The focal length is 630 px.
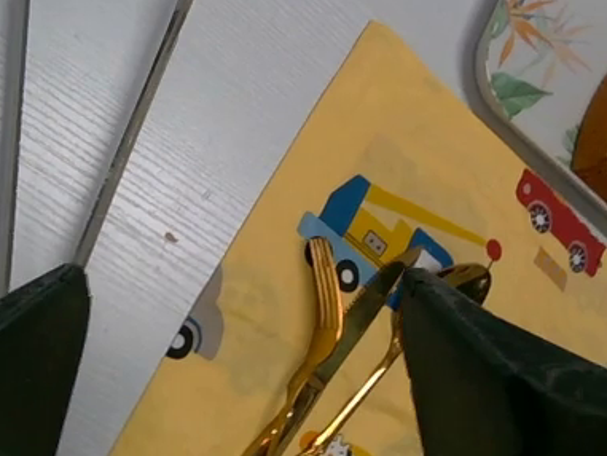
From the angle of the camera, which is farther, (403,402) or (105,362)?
(403,402)

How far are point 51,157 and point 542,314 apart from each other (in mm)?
335

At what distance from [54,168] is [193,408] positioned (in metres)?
0.135

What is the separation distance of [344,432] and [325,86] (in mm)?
195

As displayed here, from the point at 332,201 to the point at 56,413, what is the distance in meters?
0.244

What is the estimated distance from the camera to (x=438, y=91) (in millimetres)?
399

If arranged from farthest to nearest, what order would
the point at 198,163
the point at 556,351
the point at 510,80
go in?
1. the point at 510,80
2. the point at 198,163
3. the point at 556,351

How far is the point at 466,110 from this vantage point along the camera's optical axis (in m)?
0.410

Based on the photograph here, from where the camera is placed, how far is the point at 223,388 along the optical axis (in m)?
0.320

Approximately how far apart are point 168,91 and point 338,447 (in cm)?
21.4

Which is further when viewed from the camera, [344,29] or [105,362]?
[344,29]

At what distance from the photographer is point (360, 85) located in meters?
0.368

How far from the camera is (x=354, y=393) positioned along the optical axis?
35.9cm

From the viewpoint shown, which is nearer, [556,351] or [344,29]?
[556,351]

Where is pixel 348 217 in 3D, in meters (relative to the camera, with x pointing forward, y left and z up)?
(0.361, -0.025, 0.006)

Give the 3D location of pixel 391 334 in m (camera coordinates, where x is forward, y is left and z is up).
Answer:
(0.373, -0.051, -0.062)

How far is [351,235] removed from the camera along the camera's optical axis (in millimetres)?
362

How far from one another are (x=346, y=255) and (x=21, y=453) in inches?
10.39

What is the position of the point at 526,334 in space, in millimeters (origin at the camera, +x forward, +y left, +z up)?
(103, -36, -17)

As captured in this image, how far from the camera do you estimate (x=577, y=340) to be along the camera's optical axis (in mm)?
459

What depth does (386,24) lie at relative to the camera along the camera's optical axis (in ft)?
1.247

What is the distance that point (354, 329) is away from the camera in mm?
360

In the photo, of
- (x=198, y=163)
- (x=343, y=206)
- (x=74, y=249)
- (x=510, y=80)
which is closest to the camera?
(x=74, y=249)
